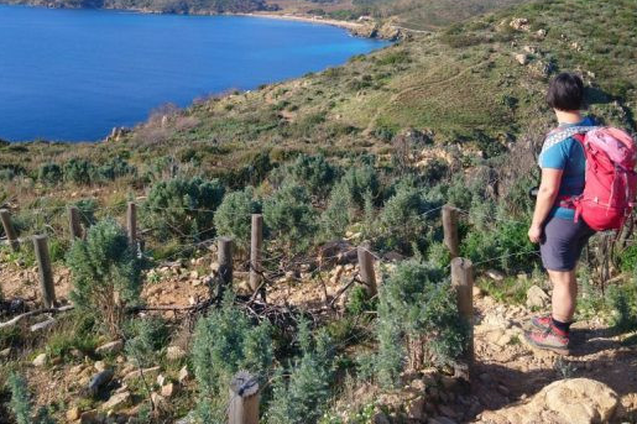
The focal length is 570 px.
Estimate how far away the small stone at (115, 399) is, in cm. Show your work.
Edge pixels: (101, 410), (130, 391)
Real size ≈ 24.1 cm
Apparent size = √((130 - 101)² + (410 - 391)²) = 35 px
Distance = focal length × real size / apparent size = 570 × 24.1 / 35 = 392.5 cm
